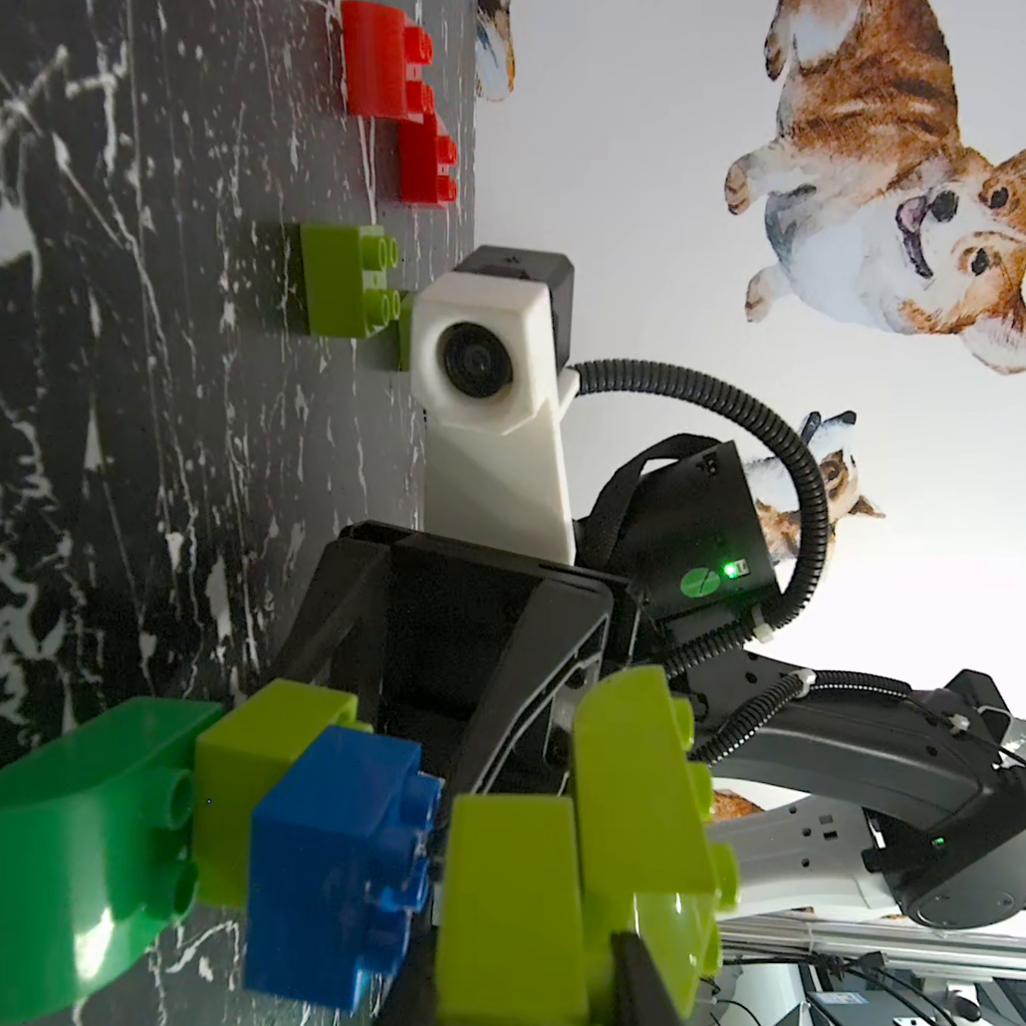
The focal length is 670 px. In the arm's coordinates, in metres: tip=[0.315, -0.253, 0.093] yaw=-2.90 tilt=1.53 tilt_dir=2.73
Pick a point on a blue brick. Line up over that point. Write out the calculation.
Blue brick: at (340, 865)
Spot straight below the gripper: (77, 934)
Gap right in the picture: about 0.011 m
Gap up in the picture: about -0.006 m (measured parallel to the ground, though from here the point appears above the landing spot)
Picture right, in the arm's axes = (cos(yaw), sin(yaw)) = (cos(-2.90), sin(-2.90)) = (-0.971, -0.239)
Picture up, in the arm's axes = (-sin(yaw), cos(yaw)) = (0.239, -0.971)
Move = gap right * picture right + gap up * picture up = 0.011 * (-0.971, -0.239) + (-0.006) * (0.239, -0.971) = (-0.012, 0.003) m
Goal = tip + move = (0.315, -0.253) + (-0.012, 0.003) = (0.303, -0.250) m
Distance to move = sqrt((-0.012)^2 + 0.003^2) = 0.012 m
Lined up already (within 0.02 m)? 0.012 < 0.02, so yes
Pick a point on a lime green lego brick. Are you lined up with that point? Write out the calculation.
Lime green lego brick: at (267, 732)
Spot straight below the gripper: (77, 934)
Gap right in the picture: about 0.032 m
Gap up in the picture: about -0.015 m (measured parallel to the ground, though from here the point appears above the landing spot)
Picture right, in the arm's axes = (cos(yaw), sin(yaw)) = (cos(-2.90), sin(-2.90)) = (-0.971, -0.239)
Picture up, in the arm's axes = (-sin(yaw), cos(yaw)) = (0.239, -0.971)
Move = gap right * picture right + gap up * picture up = 0.032 * (-0.971, -0.239) + (-0.015) * (0.239, -0.971) = (-0.035, 0.007) m
Goal = tip + move = (0.315, -0.253) + (-0.035, 0.007) = (0.280, -0.246) m
Distance to move = sqrt((-0.035)^2 + 0.007^2) = 0.036 m
Lined up (within 0.02 m)? 0.036 >= 0.02, so no
